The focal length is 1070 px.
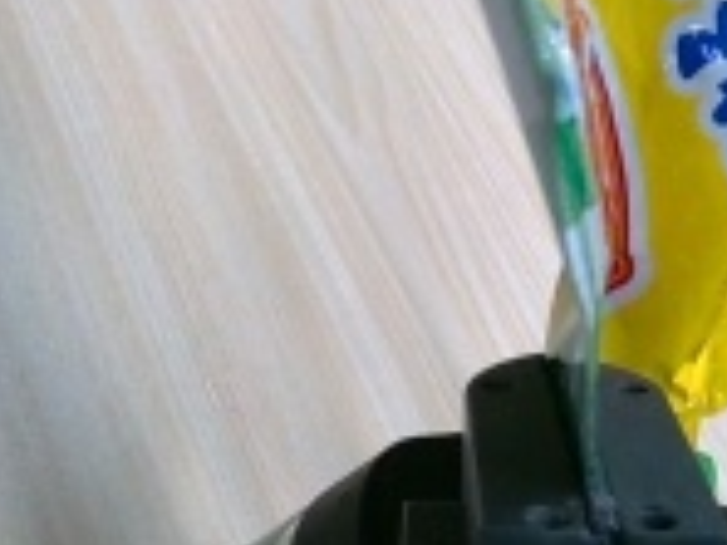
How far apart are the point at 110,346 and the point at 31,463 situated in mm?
34

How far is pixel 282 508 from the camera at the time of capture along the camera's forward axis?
8.79 inches

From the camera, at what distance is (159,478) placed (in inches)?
8.15

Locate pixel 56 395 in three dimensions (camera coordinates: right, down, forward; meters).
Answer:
(-0.056, 0.023, 0.202)

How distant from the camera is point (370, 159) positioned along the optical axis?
12.66 inches

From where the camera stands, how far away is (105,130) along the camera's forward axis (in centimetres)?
25.2

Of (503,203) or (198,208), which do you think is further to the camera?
(503,203)

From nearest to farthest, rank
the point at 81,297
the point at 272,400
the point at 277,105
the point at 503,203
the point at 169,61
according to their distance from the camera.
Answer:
the point at 81,297
the point at 272,400
the point at 169,61
the point at 277,105
the point at 503,203

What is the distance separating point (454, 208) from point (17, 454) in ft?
0.59

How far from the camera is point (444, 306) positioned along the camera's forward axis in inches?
12.00

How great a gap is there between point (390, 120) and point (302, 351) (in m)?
0.11

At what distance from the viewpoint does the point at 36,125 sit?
238mm

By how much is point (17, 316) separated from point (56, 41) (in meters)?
0.08

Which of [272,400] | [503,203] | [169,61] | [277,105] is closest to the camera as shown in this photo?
[272,400]

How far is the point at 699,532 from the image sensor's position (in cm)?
7.7

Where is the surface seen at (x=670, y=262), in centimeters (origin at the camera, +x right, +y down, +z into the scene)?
(3.5, -0.1, 12.1)

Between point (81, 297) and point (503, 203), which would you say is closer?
point (81, 297)

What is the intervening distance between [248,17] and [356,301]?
9.4cm

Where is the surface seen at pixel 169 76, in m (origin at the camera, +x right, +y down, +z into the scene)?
(-0.048, -0.048, 0.279)

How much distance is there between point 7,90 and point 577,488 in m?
0.19

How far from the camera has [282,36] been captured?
325mm

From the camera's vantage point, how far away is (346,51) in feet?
1.13
